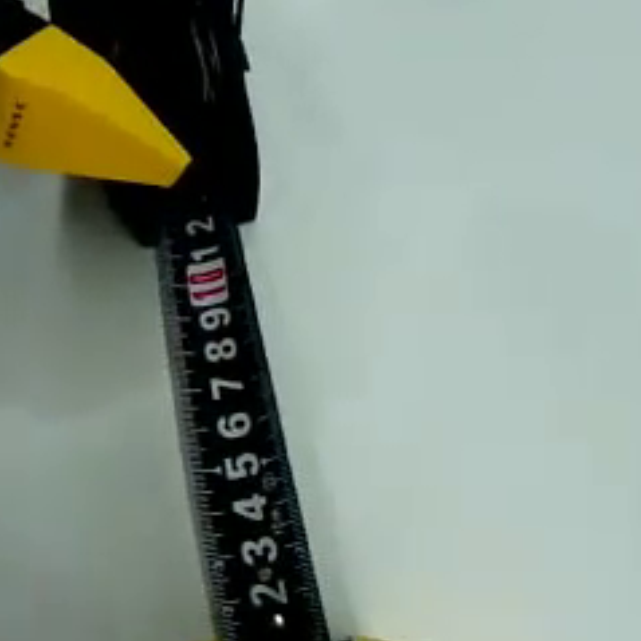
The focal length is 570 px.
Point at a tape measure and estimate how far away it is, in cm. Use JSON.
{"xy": [261, 577], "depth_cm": 11.7}
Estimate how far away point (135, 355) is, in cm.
15.5
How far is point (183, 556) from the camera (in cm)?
13.6
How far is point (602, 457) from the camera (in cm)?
13.5
